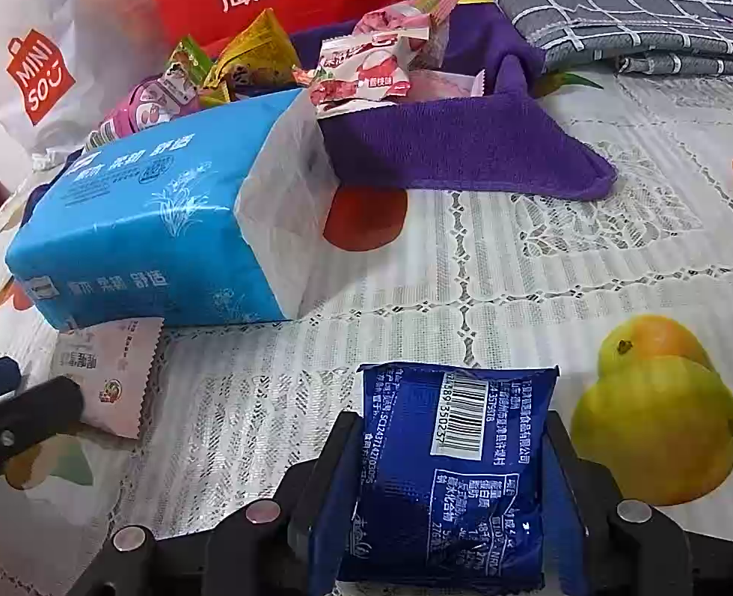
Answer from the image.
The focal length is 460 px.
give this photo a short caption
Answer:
robot gripper at a snack-covered table
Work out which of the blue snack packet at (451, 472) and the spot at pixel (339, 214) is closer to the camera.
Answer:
The blue snack packet at (451, 472).
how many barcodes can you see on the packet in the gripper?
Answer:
there's one barcode.
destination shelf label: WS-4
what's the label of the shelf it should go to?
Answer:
WS-4
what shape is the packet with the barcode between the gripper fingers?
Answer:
it's roughly rectangular.
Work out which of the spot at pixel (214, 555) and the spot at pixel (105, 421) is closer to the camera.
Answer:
The spot at pixel (214, 555).
